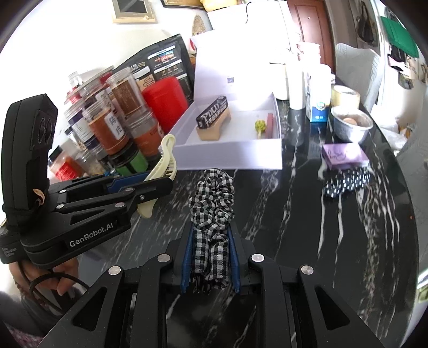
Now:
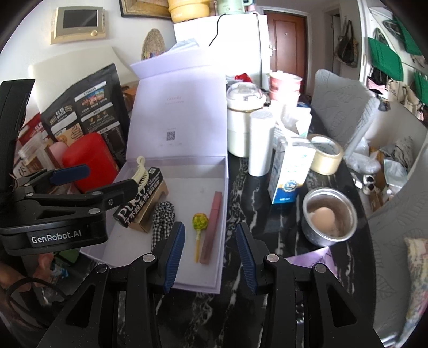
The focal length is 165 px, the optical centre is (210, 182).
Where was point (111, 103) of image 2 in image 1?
[180, 60]
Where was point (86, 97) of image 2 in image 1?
[158, 56]
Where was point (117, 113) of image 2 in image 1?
[185, 68]
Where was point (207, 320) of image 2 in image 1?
[275, 189]
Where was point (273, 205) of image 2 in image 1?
[311, 124]
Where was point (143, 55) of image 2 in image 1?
[193, 34]
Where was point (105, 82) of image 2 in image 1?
[174, 46]
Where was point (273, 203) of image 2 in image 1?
[311, 121]
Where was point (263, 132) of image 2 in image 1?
[296, 72]
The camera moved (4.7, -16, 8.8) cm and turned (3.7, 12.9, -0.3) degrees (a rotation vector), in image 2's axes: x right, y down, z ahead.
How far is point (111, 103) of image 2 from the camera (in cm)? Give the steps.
In image 1: (180, 60)
Lens distortion: too large to triangulate
Depth ≈ 28.3 cm
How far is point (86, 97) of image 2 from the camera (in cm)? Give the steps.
In image 1: (158, 56)
Lens distortion: too large to triangulate
Depth ≈ 25.2 cm
